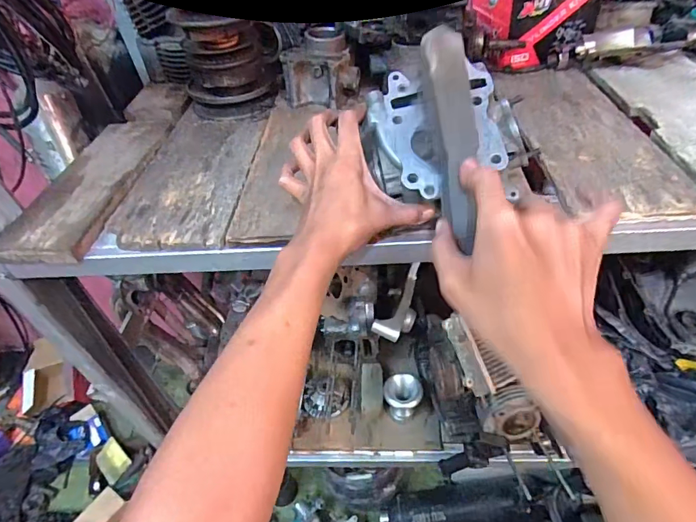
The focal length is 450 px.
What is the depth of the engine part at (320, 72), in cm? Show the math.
Edge pixels: (326, 26), (326, 107)
True size ≈ 12.9 cm
Size in the image = 107 - 26 = 81 px
Distance = focal length * true size / size in the image = 450 * 12.9 / 81 = 71.7 cm
